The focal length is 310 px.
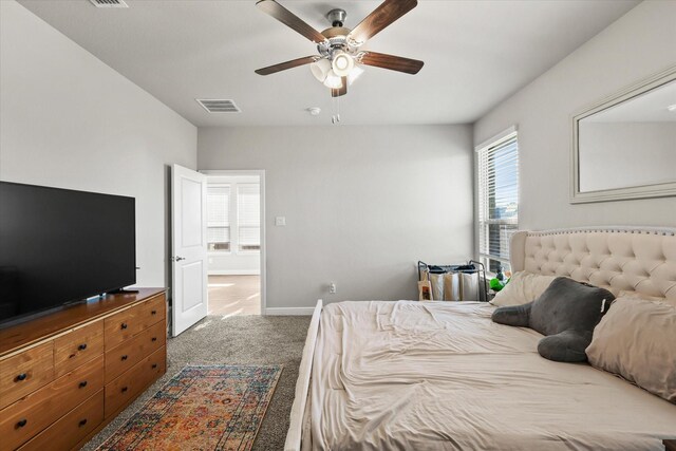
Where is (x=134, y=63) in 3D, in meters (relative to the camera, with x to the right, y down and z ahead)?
(-1.72, -1.37, 2.66)

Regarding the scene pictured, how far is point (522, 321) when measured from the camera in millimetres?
2234

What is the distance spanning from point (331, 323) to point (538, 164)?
2445 millimetres

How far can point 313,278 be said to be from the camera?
4406 millimetres

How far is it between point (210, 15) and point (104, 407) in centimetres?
257

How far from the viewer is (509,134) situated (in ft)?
11.3

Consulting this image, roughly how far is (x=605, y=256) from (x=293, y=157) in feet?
11.6

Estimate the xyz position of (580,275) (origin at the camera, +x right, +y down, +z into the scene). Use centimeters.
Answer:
(177, 36, 230)

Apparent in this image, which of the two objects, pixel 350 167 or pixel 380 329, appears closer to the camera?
pixel 380 329

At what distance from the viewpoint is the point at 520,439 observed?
1100mm

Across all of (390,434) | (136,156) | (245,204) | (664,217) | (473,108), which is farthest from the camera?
(245,204)

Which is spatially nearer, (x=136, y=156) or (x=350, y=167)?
(x=136, y=156)

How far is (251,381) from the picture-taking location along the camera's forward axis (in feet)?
8.33

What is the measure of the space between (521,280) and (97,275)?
3298 millimetres

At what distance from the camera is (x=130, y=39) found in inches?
91.3

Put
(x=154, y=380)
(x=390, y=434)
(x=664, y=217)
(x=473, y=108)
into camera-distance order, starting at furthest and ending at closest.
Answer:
(x=473, y=108) → (x=154, y=380) → (x=664, y=217) → (x=390, y=434)

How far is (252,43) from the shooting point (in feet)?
7.79

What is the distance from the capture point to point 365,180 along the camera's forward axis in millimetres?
4406

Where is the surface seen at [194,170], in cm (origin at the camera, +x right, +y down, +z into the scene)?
(-197, -76, 433)

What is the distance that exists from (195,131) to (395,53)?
10.0 feet

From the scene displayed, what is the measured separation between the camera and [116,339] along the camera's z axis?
2.08m

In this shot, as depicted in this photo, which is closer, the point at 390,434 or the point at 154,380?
the point at 390,434

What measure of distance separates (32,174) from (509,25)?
3.33 meters
